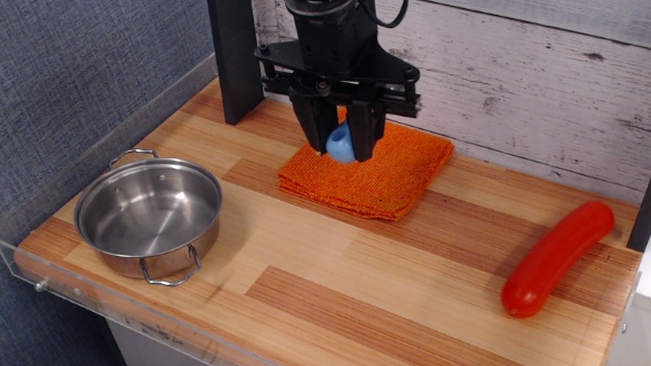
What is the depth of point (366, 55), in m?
0.39
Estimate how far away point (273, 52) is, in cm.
40.7
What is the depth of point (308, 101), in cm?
40.7
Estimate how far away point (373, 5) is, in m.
0.39
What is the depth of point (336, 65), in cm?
38.0
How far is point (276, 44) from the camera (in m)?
0.41
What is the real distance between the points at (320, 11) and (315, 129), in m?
0.09
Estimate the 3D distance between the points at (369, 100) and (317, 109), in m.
0.04
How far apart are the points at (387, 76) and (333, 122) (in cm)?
7.7
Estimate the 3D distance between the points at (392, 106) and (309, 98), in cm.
5.0
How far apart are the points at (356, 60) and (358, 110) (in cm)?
2.8
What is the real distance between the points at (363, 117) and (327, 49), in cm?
4.6
